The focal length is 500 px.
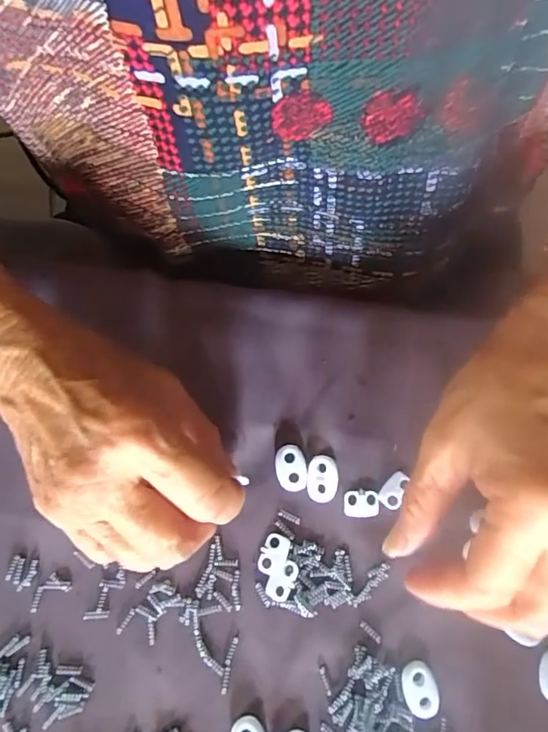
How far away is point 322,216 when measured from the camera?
264 mm

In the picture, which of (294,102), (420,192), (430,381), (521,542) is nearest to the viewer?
(521,542)

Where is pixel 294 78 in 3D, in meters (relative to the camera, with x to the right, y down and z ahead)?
(0.008, -0.109, 0.186)

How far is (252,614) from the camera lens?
24.7 centimetres

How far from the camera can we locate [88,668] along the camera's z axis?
9.65 inches

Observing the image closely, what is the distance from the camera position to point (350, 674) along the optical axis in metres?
0.24

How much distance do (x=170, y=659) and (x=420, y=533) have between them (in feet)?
0.43

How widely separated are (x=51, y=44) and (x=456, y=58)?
6.33 inches

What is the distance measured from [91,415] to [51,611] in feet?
0.40

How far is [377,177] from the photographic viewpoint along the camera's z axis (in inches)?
9.00

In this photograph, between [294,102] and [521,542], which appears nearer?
[521,542]

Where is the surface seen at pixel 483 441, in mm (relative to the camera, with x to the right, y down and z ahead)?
(81, 29, 192)

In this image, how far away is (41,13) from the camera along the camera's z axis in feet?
0.61

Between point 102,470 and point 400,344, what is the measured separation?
0.537 ft

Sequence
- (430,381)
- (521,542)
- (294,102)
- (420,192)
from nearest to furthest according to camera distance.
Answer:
(521,542) → (294,102) → (420,192) → (430,381)

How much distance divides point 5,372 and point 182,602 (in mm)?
134

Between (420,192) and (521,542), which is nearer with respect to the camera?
(521,542)

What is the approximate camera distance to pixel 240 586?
0.819ft

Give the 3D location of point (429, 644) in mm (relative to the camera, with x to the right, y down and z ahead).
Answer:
(74, 132, 241)

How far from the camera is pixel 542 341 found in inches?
7.73

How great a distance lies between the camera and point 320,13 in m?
0.16

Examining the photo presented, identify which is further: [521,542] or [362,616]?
[362,616]

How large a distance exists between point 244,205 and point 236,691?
0.773ft
